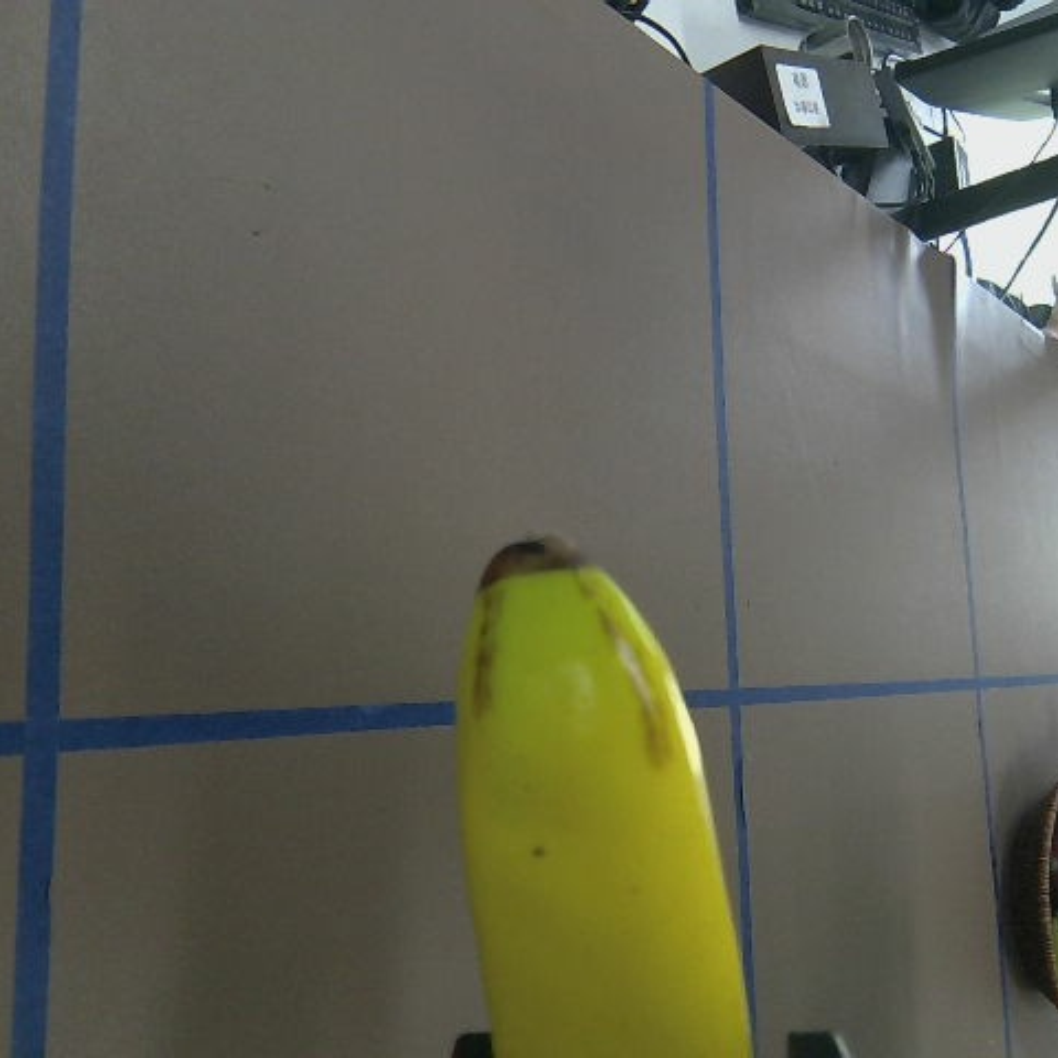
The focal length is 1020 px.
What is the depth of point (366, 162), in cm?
43.7
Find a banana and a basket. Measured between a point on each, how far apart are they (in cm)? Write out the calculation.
Banana: pixel (596, 887), depth: about 13.3 cm
Basket: pixel (1032, 920), depth: about 88.6 cm
Gap in the image plane: about 48.6 cm
Depth gap = 88.6 - 13.3 = 75.3 cm
Straight-line distance = sqrt(gap in the image plane^2 + depth gap^2) = sqrt(48.6^2 + 75.3^2) = 89.6 cm
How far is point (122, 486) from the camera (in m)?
0.340
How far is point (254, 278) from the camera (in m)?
0.389
